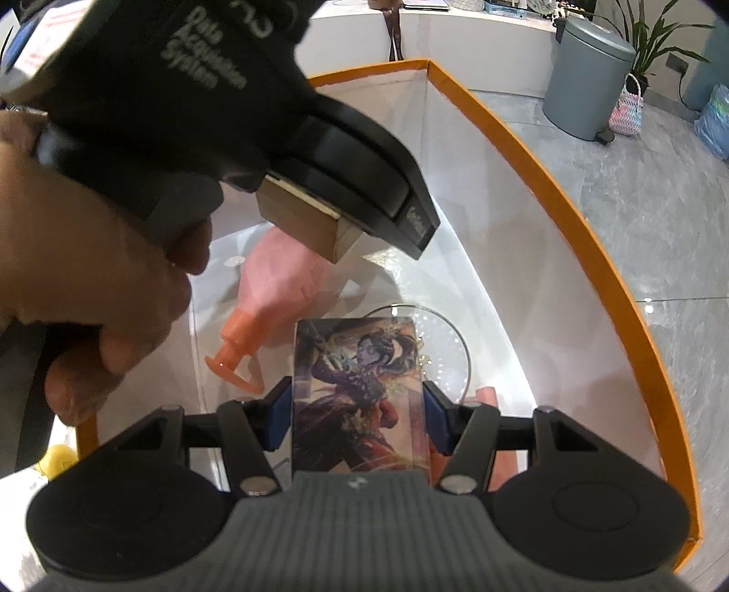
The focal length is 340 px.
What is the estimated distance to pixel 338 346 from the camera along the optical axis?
0.14 meters

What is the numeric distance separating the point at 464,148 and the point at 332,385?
154 millimetres

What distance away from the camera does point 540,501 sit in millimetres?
49

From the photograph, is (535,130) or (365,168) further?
(535,130)

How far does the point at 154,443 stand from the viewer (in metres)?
0.07

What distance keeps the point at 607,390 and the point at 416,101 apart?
204 mm

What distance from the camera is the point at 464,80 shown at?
3.190ft

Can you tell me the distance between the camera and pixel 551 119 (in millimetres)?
922

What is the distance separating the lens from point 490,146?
15.5 centimetres

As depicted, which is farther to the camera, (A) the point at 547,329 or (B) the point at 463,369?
(B) the point at 463,369

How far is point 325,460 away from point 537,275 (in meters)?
0.13

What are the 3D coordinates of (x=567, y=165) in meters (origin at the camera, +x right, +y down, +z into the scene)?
(0.623, -0.426, 0.829)

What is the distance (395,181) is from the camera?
9.2cm

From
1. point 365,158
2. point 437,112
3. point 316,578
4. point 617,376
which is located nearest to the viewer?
point 316,578

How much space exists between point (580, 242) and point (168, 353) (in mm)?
230

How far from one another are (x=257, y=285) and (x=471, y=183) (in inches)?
5.64

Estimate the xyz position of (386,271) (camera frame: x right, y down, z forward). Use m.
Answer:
(0.018, -0.025, 0.239)

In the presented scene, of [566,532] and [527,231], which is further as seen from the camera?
[527,231]

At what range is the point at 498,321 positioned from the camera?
0.22 metres

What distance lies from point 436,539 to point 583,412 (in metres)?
0.14

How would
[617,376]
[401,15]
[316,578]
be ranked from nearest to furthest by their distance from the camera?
1. [316,578]
2. [617,376]
3. [401,15]

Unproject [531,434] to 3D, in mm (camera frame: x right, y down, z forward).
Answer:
(47, 36, 82)

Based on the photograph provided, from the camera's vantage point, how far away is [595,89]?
2.319 feet
